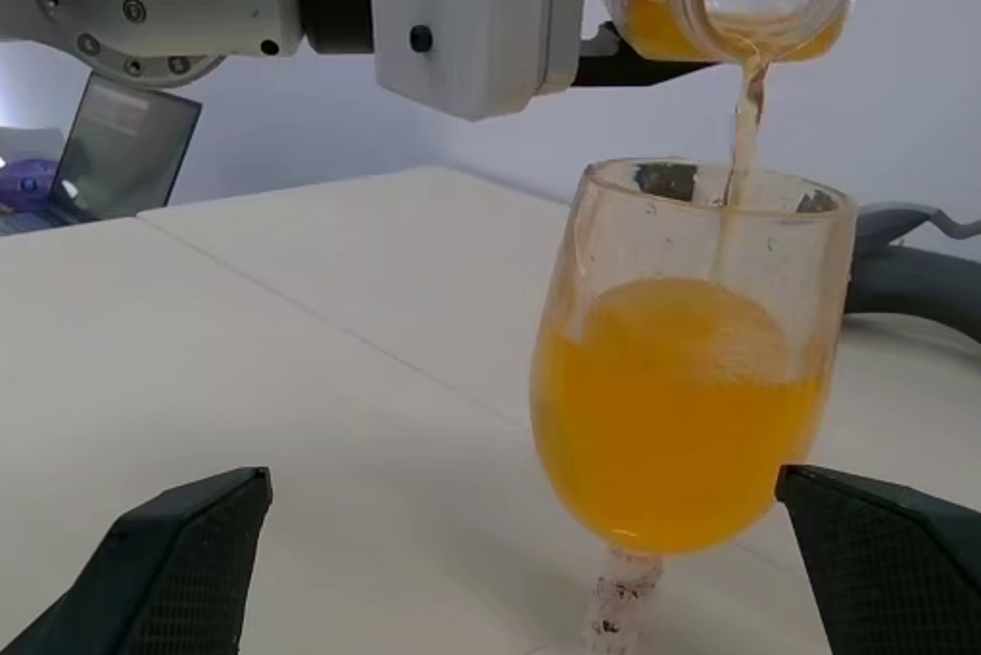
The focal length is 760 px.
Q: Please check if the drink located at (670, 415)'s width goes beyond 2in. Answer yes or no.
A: yes
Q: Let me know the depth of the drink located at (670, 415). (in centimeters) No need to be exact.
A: Looks like 16cm.
